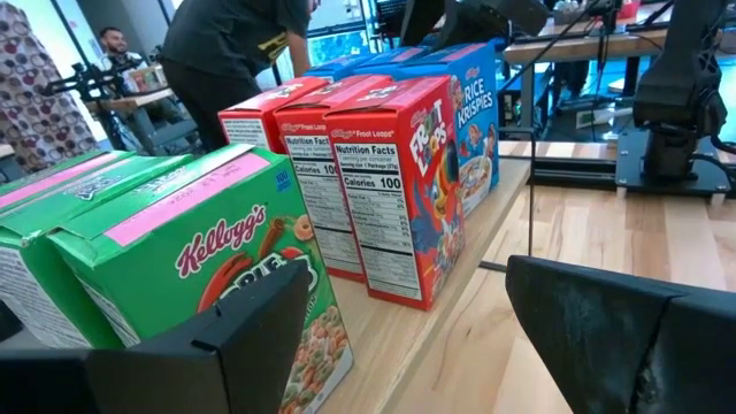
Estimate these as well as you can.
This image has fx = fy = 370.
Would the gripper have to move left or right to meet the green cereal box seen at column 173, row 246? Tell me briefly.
Hmm, left.
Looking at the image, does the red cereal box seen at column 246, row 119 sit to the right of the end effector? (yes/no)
no
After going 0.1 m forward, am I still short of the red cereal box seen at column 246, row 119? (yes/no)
yes
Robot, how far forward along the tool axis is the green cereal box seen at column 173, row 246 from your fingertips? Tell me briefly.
Around 0.010 m forward.
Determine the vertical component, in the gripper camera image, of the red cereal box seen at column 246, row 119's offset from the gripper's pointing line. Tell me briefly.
Target offset 0.030 m up.
